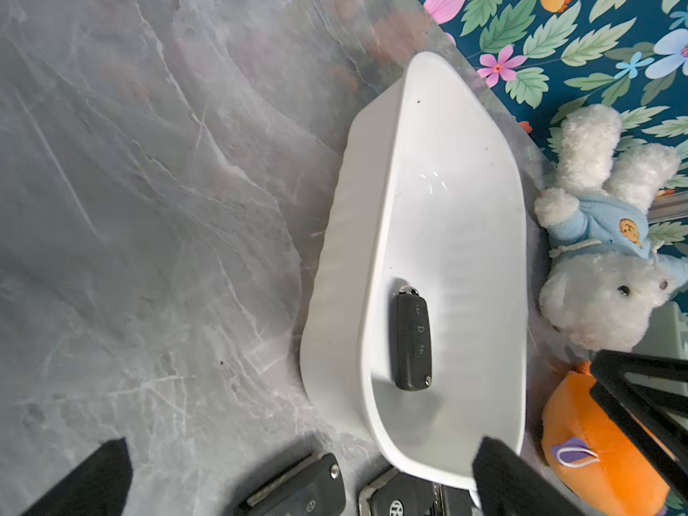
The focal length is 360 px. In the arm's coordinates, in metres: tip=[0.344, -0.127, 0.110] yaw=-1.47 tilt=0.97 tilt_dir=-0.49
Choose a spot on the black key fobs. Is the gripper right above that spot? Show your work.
Black key fobs: pixel (394, 510)
Going straight down, the gripper lands at: (177, 419)
Error right in the image ≈ 0.138 m
Error up in the image ≈ -0.059 m
Image right, in the arm's axes = (cos(yaw), sin(yaw)) = (cos(-1.47), sin(-1.47)) = (0.101, -0.995)
Image up, in the arm's axes = (-sin(yaw), cos(yaw)) = (0.995, 0.101)
Move = error right × image right + error up × image up = 0.138 × (0.101, -0.995) + (-0.059) × (0.995, 0.101) = (-0.045, -0.143) m
Target = tip + move = (0.344, -0.127) + (-0.045, -0.143) = (0.299, -0.270) m
Distance to move = √((-0.045)² + (-0.143)²) = 0.150 m
Lined up (within 0.02 m)? 0.150 ≥ 0.02, so no
